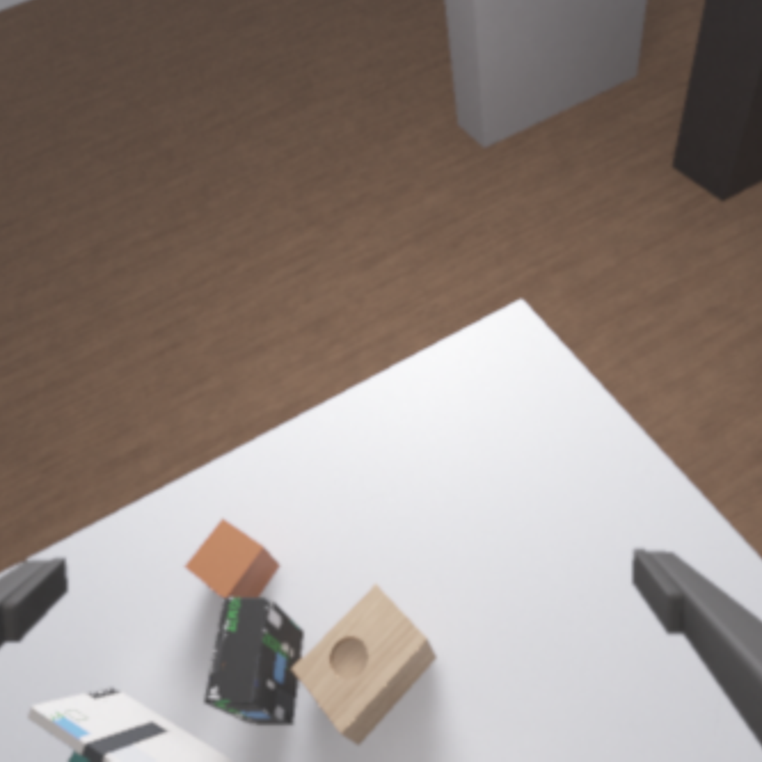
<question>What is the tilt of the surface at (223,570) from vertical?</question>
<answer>~90°</answer>
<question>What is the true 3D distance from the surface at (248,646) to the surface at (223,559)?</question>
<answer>~3.7 in</answer>
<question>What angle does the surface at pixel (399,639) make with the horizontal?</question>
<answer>~0°</answer>
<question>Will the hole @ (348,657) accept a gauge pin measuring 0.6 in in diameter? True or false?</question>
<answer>true</answer>
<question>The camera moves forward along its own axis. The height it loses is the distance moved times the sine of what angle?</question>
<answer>~55°</answer>
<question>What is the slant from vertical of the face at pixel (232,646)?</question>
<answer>~90°</answer>
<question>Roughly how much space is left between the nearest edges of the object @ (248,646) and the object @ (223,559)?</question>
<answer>~0.8 in</answer>
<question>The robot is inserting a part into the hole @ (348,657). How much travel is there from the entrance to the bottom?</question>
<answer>~0.3 in</answer>
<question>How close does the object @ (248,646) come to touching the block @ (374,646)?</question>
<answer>~0.4 in</answer>
